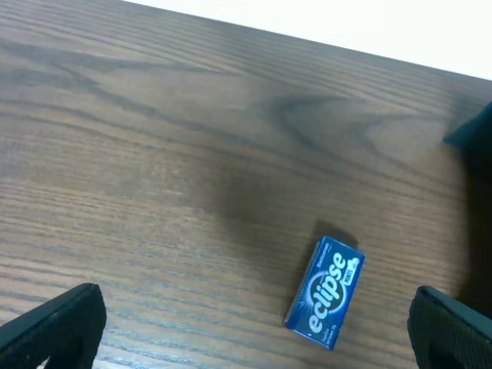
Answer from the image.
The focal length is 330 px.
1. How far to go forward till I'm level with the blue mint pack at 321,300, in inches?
Approximately 4.6 in.
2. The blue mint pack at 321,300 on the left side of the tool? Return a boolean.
false
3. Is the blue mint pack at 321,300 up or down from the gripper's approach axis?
Down.
